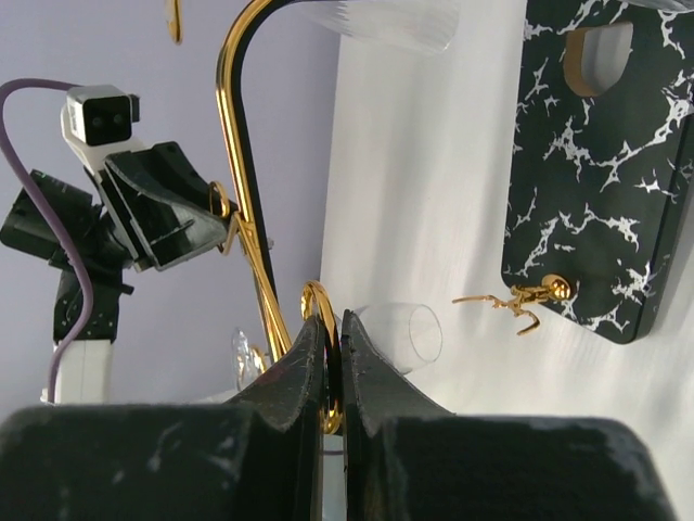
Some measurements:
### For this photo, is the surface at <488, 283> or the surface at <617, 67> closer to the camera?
The surface at <617, 67>

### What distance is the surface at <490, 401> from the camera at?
47.5 centimeters

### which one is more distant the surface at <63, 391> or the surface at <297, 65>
The surface at <297, 65>

